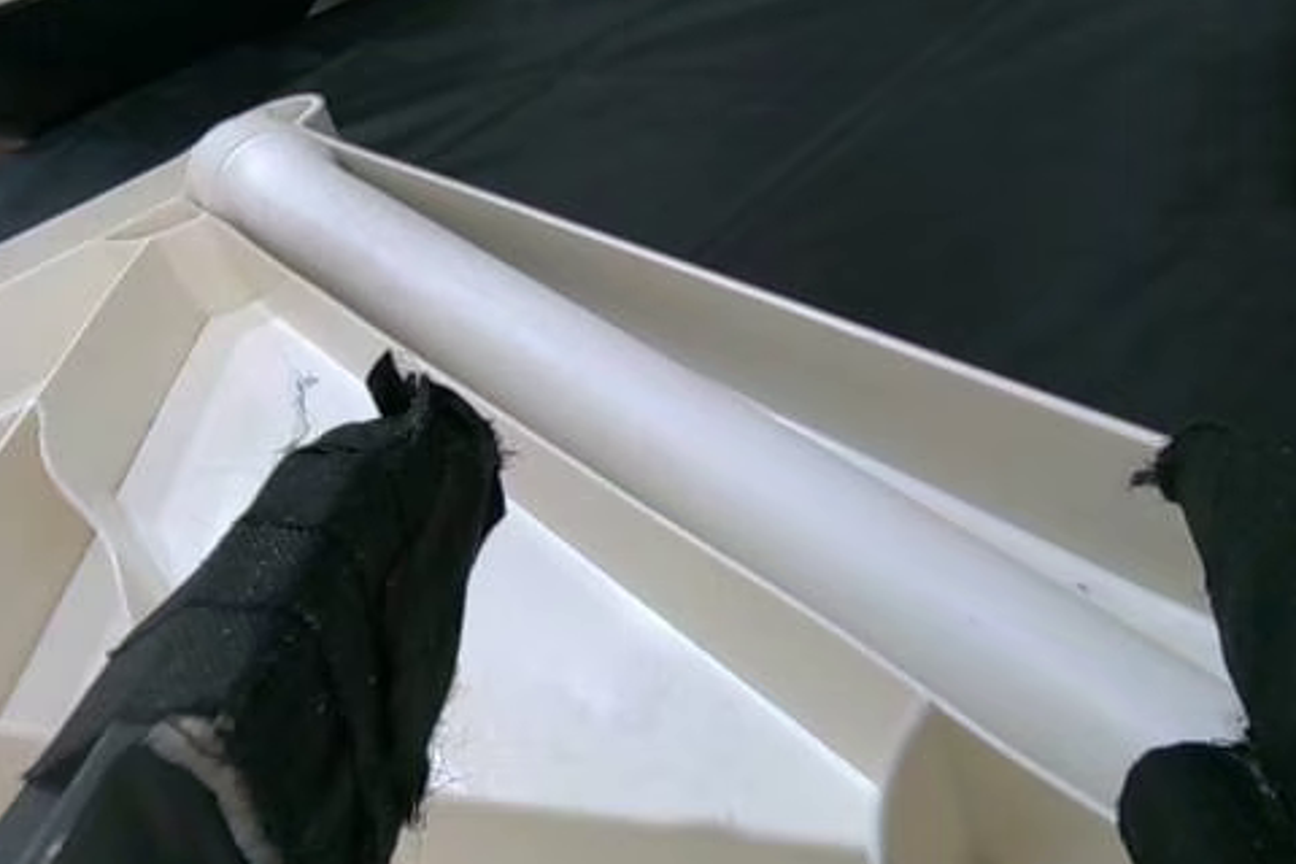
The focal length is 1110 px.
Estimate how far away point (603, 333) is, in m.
0.223
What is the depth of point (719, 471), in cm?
18.3
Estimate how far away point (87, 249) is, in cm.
34.6
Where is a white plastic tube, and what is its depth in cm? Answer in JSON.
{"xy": [1043, 676], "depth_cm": 13.5}
